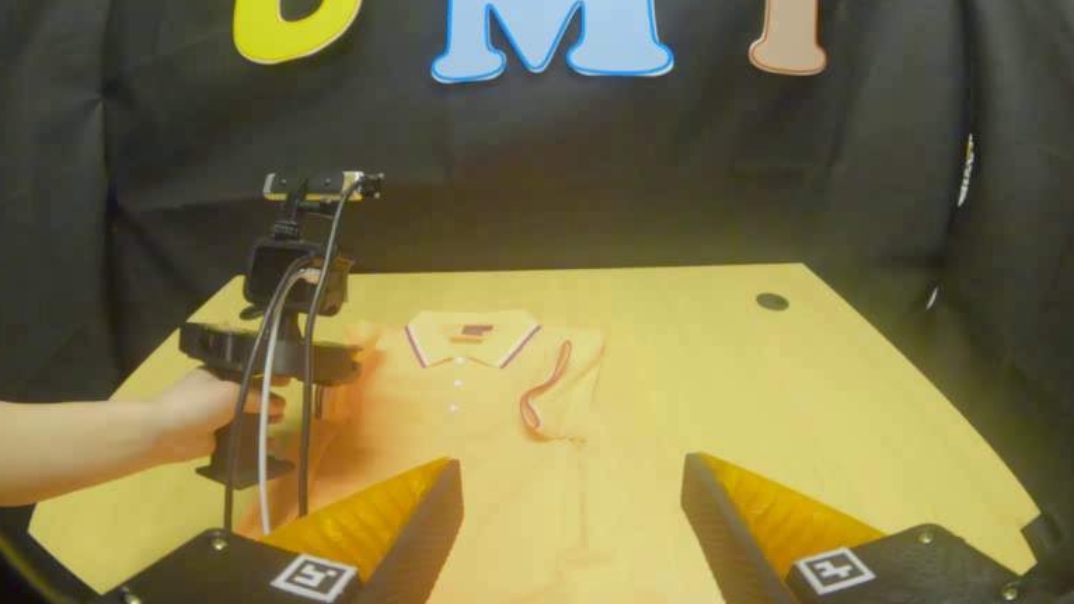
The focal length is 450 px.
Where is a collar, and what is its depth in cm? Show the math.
Location: (476, 335)
Opposite edges: (410, 340), (530, 338)
Span in pixels = √((530 - 410)² + (340 - 338)²) = 120 px
True span ≈ 15.7 cm
Distance = focal length · true span / span in pixels = 450 · 15.7 / 120 = 58.9 cm
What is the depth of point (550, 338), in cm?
57.7
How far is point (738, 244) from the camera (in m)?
0.769
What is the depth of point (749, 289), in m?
0.709
